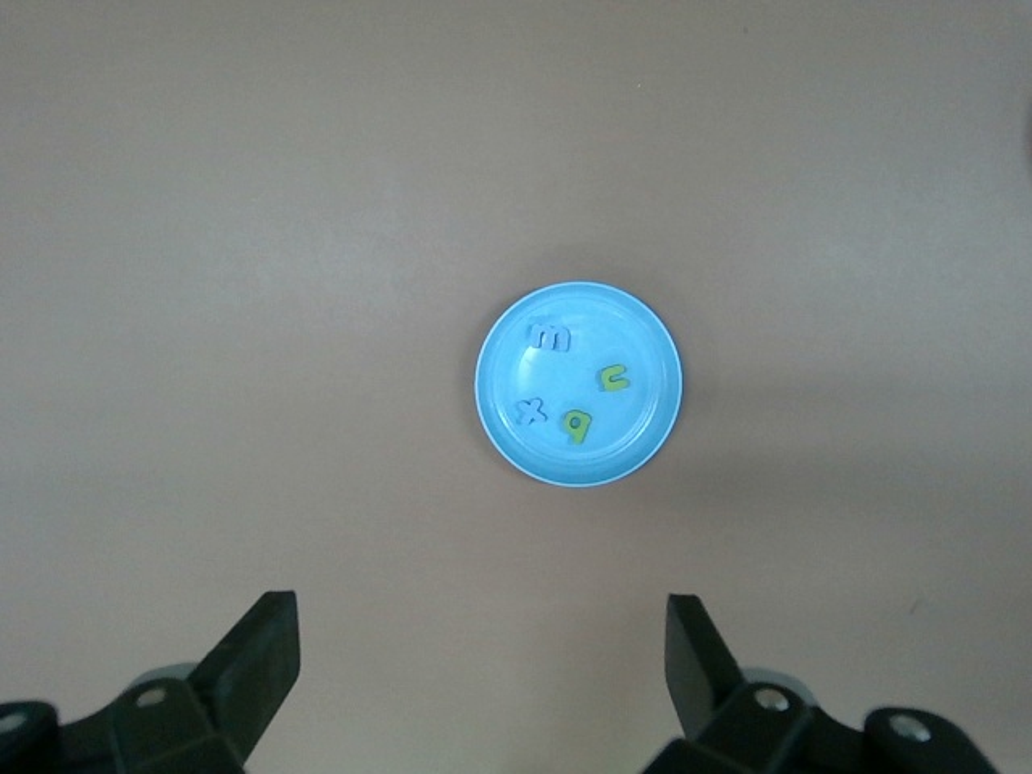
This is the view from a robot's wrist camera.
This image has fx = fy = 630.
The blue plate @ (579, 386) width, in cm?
20.1 cm
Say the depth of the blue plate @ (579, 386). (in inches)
24.6 in
